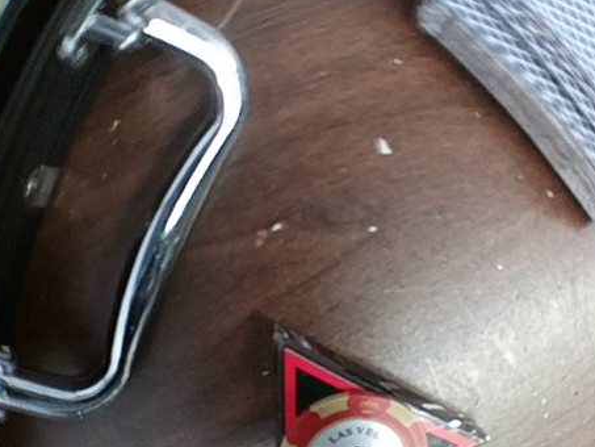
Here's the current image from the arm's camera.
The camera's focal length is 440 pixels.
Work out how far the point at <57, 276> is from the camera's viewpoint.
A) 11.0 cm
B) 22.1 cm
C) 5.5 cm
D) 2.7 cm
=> A
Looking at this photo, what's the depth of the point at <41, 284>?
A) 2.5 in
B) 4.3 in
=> B
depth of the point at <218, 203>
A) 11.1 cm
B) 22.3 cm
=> A
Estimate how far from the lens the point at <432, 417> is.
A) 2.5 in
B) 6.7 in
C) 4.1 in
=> C
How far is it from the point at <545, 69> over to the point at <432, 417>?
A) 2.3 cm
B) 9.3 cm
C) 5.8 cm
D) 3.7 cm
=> B
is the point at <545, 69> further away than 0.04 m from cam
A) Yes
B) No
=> A
